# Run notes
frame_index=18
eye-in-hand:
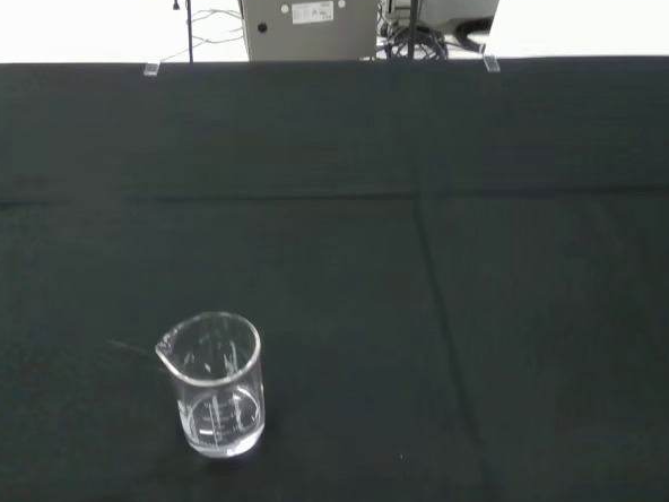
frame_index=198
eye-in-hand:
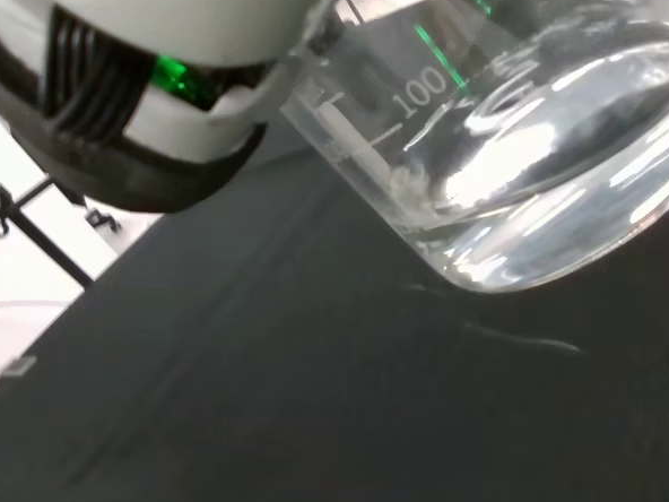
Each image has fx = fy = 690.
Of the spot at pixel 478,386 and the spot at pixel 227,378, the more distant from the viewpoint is the spot at pixel 227,378.
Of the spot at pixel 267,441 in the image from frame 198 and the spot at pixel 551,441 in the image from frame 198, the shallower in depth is the spot at pixel 551,441 in the image from frame 198.
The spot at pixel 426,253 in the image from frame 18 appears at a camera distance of 28.2 inches.
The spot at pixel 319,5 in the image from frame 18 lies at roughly 92.8 inches from the camera.
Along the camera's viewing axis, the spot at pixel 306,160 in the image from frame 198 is 23.7 inches out.
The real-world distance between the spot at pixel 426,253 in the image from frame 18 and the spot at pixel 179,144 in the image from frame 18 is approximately 13.8 inches.
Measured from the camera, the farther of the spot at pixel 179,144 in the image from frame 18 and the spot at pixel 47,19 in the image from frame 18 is the spot at pixel 47,19 in the image from frame 18.
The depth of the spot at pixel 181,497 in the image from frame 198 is 12.2 inches.
